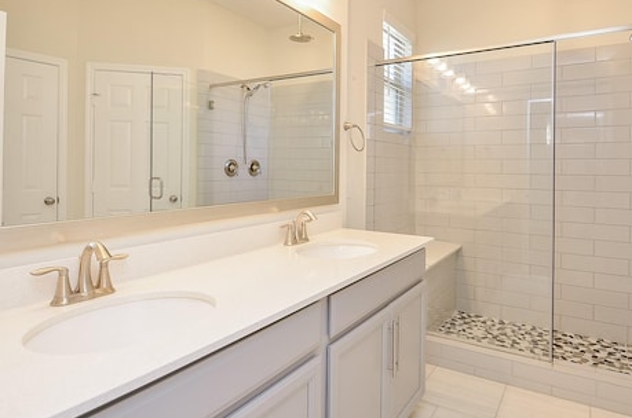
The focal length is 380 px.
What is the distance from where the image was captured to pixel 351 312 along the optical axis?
131cm

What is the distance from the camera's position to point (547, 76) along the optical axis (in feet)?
8.32

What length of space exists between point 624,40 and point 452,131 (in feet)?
4.23

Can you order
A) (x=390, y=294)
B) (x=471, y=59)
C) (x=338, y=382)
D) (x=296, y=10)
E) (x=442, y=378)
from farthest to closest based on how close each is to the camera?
(x=471, y=59), (x=442, y=378), (x=296, y=10), (x=390, y=294), (x=338, y=382)

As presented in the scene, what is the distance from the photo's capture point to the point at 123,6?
121 cm

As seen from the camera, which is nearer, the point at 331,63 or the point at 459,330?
the point at 331,63

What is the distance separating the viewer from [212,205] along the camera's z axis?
1.53 m

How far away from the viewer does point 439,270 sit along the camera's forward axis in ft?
8.83

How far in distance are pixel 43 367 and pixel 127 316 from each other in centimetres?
38

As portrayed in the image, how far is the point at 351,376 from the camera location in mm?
1334

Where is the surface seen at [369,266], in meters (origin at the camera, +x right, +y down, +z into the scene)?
(0.20, 0.20, 1.37)

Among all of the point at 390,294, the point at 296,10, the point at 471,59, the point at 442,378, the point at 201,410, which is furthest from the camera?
the point at 471,59

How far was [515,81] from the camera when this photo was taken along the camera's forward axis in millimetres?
2664

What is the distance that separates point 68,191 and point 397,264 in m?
1.16

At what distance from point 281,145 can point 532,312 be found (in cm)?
213

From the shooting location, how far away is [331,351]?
1.22 metres

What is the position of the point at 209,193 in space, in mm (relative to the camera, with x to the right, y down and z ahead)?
(-402, -67, 1522)

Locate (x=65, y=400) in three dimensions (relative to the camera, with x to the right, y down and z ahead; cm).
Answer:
(-37, 28, 62)

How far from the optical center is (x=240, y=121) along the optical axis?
165 cm

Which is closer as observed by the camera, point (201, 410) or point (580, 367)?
point (201, 410)

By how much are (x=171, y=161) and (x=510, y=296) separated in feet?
8.16

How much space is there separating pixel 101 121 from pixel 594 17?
318 centimetres
